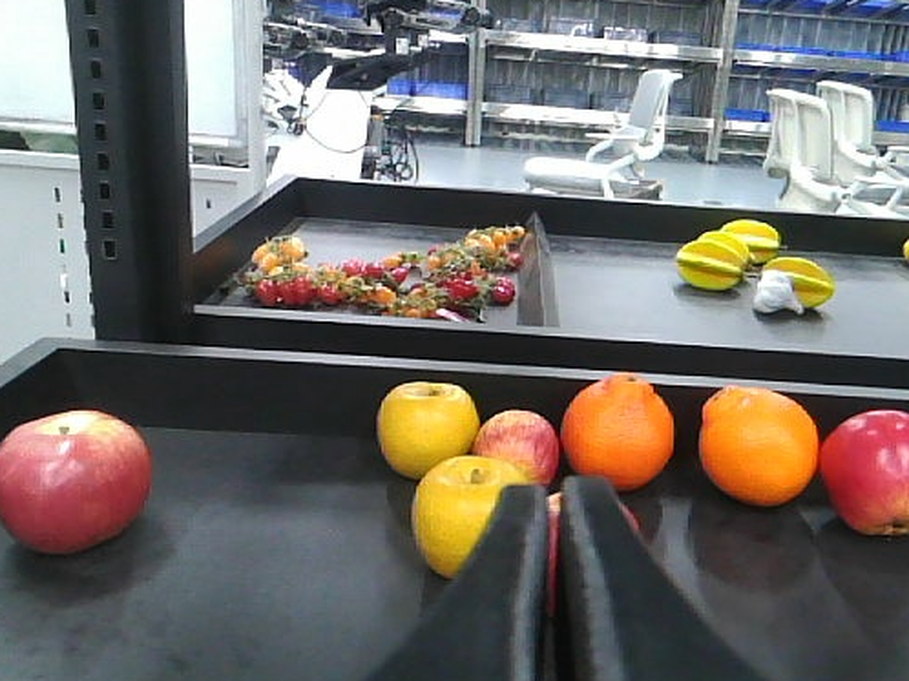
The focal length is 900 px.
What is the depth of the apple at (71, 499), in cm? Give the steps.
Actual size ≈ 8.9 cm
Edge pixels: (71, 411), (71, 552)
Apparent size = 552 − 411 = 141 px
Distance = focal length × actual size ÷ apparent size = 900 × 8.9 ÷ 141 = 56.8 cm
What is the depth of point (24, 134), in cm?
157.7
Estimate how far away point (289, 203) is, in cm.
144.1
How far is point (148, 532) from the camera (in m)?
0.621
